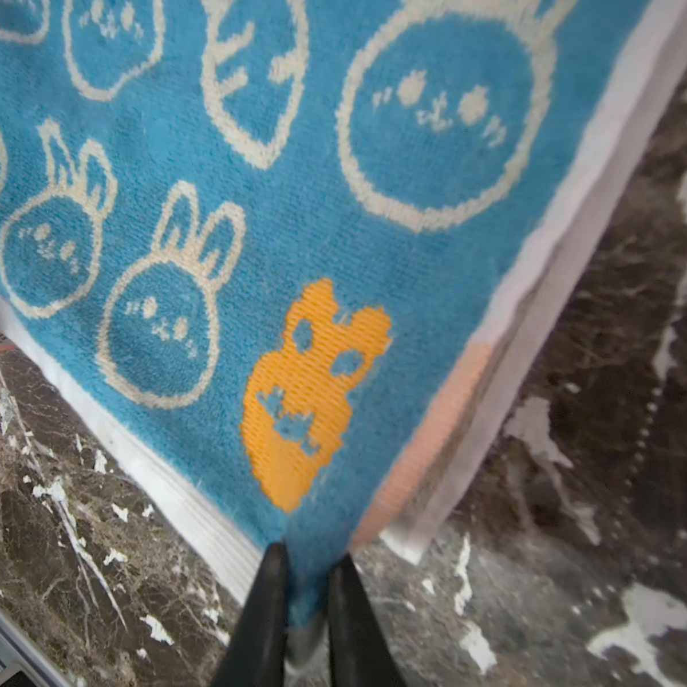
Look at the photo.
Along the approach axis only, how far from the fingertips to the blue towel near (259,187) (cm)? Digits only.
5.6

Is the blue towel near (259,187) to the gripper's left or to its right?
left

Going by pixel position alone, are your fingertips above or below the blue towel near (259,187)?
below

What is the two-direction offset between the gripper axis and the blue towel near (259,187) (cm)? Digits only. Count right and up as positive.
-1.1, 7.5

